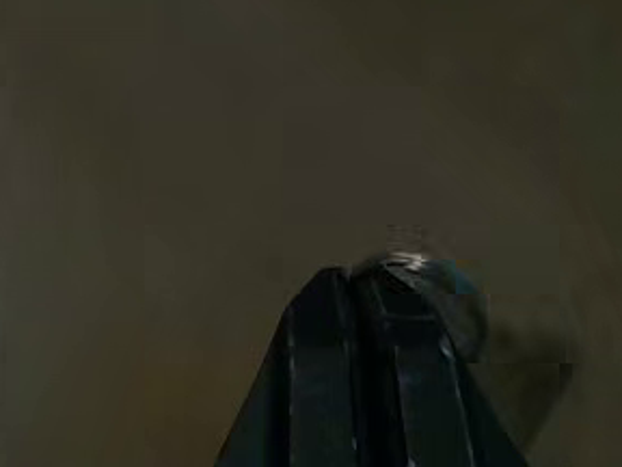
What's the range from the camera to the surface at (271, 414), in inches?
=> 3 in
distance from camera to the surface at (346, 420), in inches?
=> 3 in
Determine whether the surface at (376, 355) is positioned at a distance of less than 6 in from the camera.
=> yes
